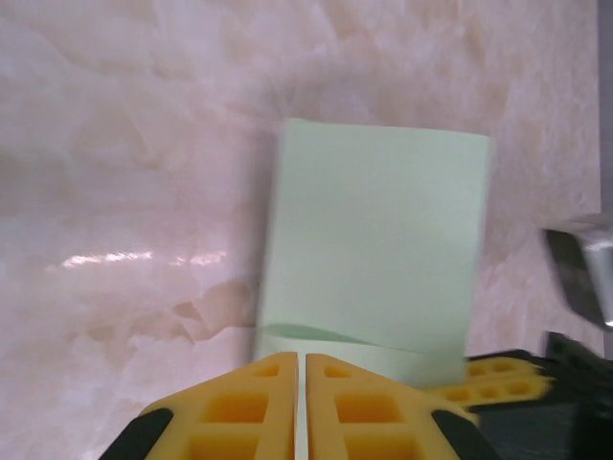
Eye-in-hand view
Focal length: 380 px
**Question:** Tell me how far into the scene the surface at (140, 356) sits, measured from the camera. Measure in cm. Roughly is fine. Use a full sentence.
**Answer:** Relative to the camera, the surface at (140, 356) sits at a depth of 17 centimeters.

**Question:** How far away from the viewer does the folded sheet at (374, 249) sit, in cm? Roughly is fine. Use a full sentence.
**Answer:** From the lens, the folded sheet at (374, 249) is about 17 centimeters away.

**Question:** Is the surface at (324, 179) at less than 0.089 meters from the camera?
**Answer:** Nope.

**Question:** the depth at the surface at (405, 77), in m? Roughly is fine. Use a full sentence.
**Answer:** From where the picture was taken, the surface at (405, 77) is about 0.28 meters away.

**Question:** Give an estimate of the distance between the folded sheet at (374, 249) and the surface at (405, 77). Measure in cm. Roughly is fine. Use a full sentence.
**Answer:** The estimated distance from the surface at (405, 77) to the folded sheet at (374, 249) is 17 centimeters.

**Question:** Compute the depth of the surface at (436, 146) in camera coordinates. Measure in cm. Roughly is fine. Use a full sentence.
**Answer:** Measured from the camera, the surface at (436, 146) is 16 centimeters away.

